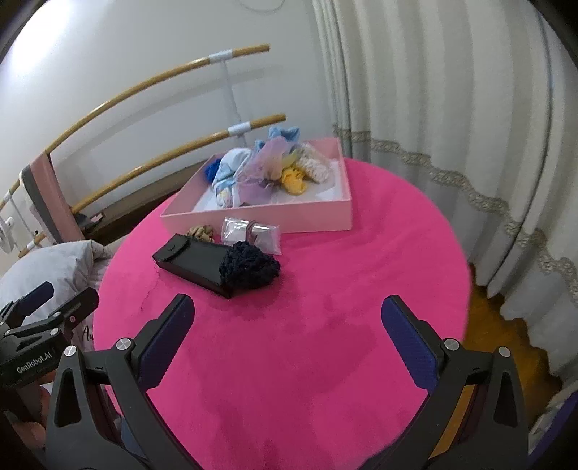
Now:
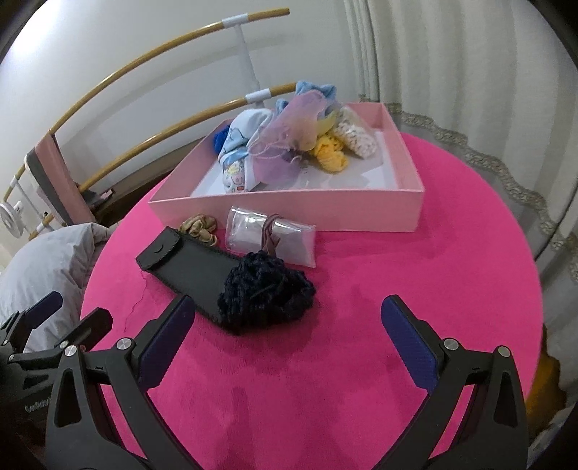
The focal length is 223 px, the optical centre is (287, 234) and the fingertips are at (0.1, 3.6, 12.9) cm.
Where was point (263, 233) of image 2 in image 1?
[246, 233]
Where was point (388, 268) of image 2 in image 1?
[330, 253]
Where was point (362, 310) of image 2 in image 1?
[311, 278]
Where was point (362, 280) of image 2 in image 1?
[311, 261]
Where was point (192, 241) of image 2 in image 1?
[197, 241]
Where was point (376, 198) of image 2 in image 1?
[318, 207]
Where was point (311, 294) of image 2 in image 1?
[278, 268]
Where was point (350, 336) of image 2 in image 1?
[302, 293]
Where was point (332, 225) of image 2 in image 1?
[292, 228]
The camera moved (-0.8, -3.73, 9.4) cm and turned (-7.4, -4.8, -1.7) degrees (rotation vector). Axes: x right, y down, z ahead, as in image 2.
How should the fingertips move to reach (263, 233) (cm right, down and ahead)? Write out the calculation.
Match in image 1: (246, 233)
Lens distortion: small
With the camera's turn undone = (246, 233) rotated by (7.4, 4.8, 1.7) degrees = (265, 203)
Parallax in y = 203 − 233 = -30 px
Pixels from centre = 203 − 234 = -31 px
Depth = (focal length × move down − pixels from centre × move ahead) ÷ parallax = (223 × (-3.73) − (-31) × 9.4) ÷ (-30) = (-831.79 − (-291.4)) ÷ (-30) = -540.39 ÷ (-30) = 18.0 cm
Right of the camera = (x − centre x) × depth ÷ focal length = (263 − 287) × 18.0 ÷ 223 = -1.9 cm
Down from the camera = (y − centre y) × depth ÷ focal length = (233 − 234) × 18.0 ÷ 223 = -0.1 cm
Offset = (right, down, depth) − fingertips = (-1.9, -0.1, 18.0) − (0.1, 3.6, 12.9) = (-2.0, -3.7, 5.1) cm
Is that point where the fingertips would close? no
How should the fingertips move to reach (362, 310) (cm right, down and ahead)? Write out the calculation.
Match in image 1: (311, 278)
Lens distortion: too large to triangulate
Estimated depth ≈ 14.6 cm
Right of the camera ≈ 5.4 cm
Down from the camera ≈ 5.4 cm
Offset = (right, down, depth) − fingertips = (5.4, 5.4, 14.6) − (0.1, 3.6, 12.9) = (5.3, 1.8, 1.7) cm
Is that point where the fingertips would close? no
